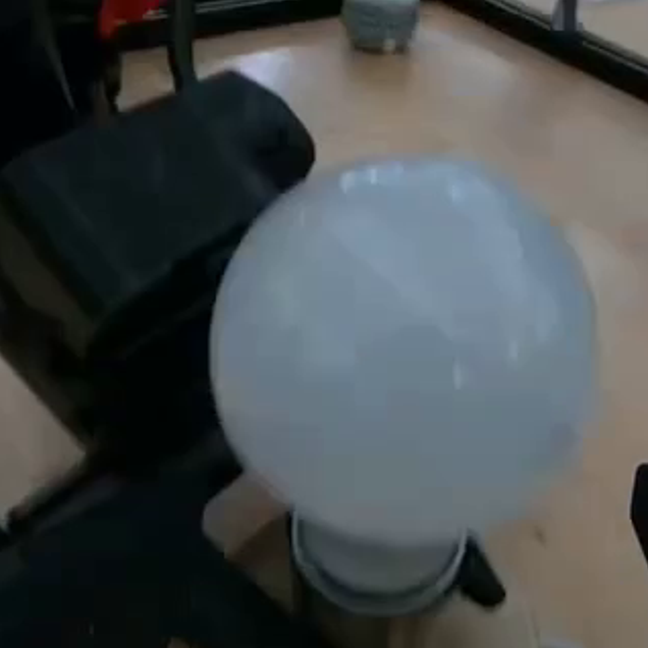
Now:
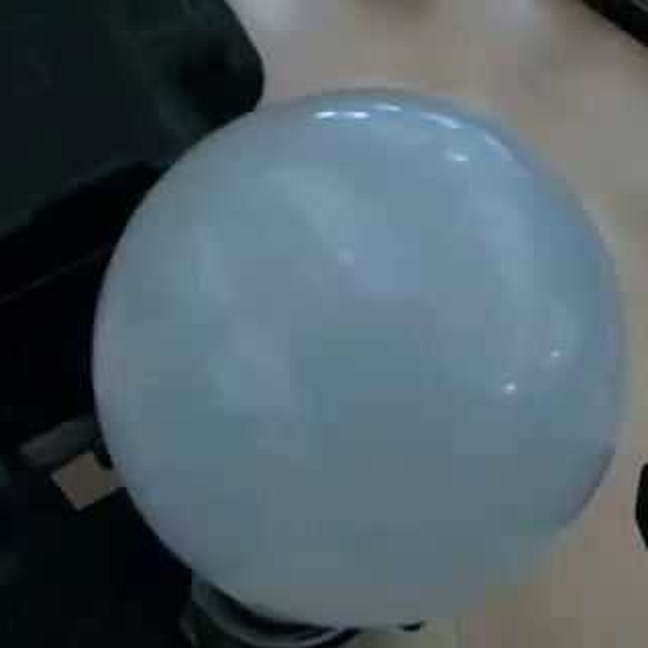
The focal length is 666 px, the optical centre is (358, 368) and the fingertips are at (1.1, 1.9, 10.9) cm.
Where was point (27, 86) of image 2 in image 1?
[152, 176]
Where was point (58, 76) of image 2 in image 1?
[171, 166]
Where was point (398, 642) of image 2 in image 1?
[480, 622]
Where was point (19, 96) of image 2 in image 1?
[148, 184]
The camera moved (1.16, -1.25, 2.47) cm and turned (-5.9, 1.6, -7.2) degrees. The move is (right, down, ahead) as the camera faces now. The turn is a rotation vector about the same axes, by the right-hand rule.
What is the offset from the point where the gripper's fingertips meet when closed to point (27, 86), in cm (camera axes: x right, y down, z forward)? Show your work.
Match in image 1: (152, 176)
Lens distortion: small
Corrected for the turn = (152, 176) rotated by (5.9, -1.6, 7.2) degrees = (155, 70)
Parallax in x = 155 - 27 = 128 px
Pixels from centre = 155 - 358 = -203 px
Depth = (focal length * move right - pixels from centre * move ahead) / parallax = (666 * 1.16 - (-203) * 2.47) / 128 = (772.56 - (-501.41)) / 128 = 1273.97 / 128 = 10.0 cm
Right of the camera = (x - centre x) * depth / focal length = (27 - 358) * 10.0 / 666 = -5.0 cm
Down from the camera = (y - centre y) * depth / focal length = (86 - 368) * 10.0 / 666 = -4.2 cm
Offset = (right, down, depth) - fingertips = (-5.0, -4.2, 10.0) - (1.1, 1.9, 10.9) = (-6.1, -6.1, -0.9) cm
Between the fingers? no
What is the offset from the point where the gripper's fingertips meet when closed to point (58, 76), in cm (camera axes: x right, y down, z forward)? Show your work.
Match in image 1: (171, 166)
Lens distortion: small
Corrected for the turn = (171, 166) rotated by (5.9, -1.6, 7.2) degrees = (176, 62)
Parallax in x = 176 - 58 = 118 px
Pixels from centre = 176 - 358 = -182 px
Depth = (focal length * move right - pixels from centre * move ahead) / parallax = (666 * 1.16 - (-182) * 2.47) / 118 = (772.56 - (-449.54)) / 118 = 1222.1 / 118 = 10.4 cm
Right of the camera = (x - centre x) * depth / focal length = (58 - 358) * 10.4 / 666 = -4.7 cm
Down from the camera = (y - centre y) * depth / focal length = (76 - 368) * 10.4 / 666 = -4.6 cm
Offset = (right, down, depth) - fingertips = (-4.7, -4.6, 10.4) - (1.1, 1.9, 10.9) = (-5.8, -6.5, -0.5) cm
Between the fingers? no
